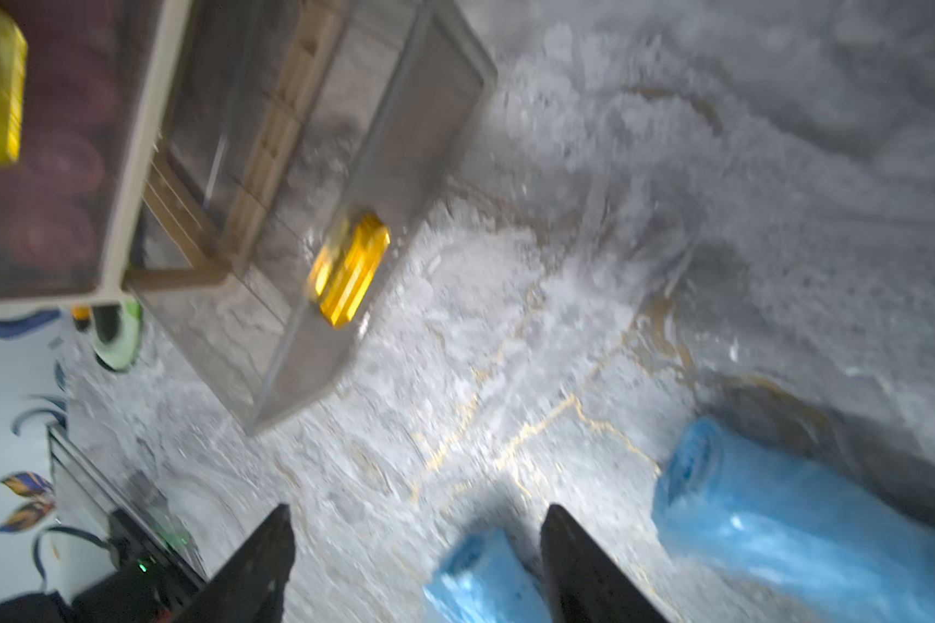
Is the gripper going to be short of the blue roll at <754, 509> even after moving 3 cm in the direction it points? No
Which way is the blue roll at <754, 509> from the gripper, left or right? Right
